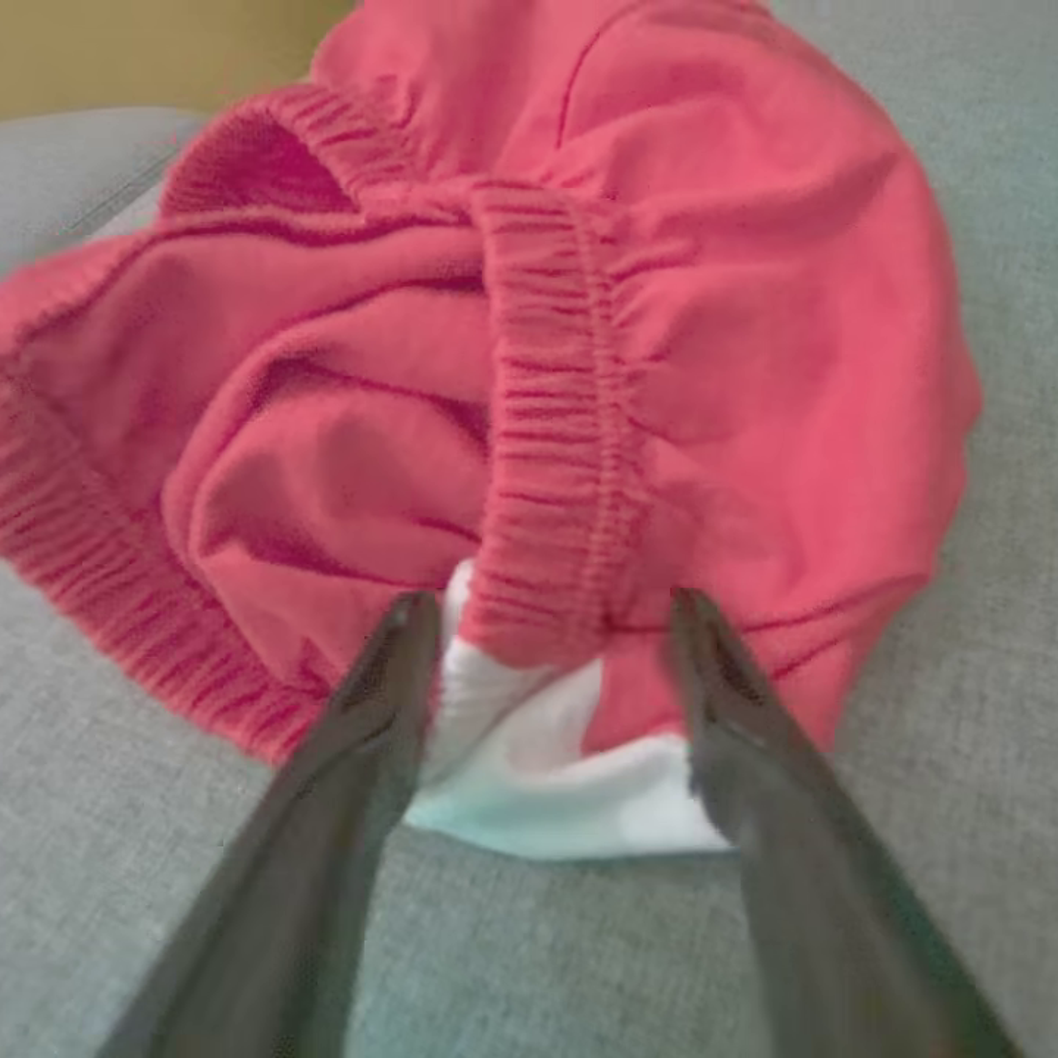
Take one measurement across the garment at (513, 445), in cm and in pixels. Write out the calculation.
Actual size ≈ 13.7 cm
Edges: (167, 706), (909, 147)
Apparent size = √((909 − 167)² + (706 − 147)²) = 929 px
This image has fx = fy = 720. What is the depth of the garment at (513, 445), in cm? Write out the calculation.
Distance from the camera = focal length × actual size ÷ apparent size = 720 × 13.7 ÷ 929 = 10.6 cm
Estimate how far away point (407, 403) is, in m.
0.099
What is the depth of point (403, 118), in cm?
13.1
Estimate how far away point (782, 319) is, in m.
0.101
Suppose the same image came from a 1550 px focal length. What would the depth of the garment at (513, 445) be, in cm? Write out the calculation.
Distance from the camera = focal length × actual size ÷ apparent size = 1550 × 13.7 ÷ 929 = 22.9 cm
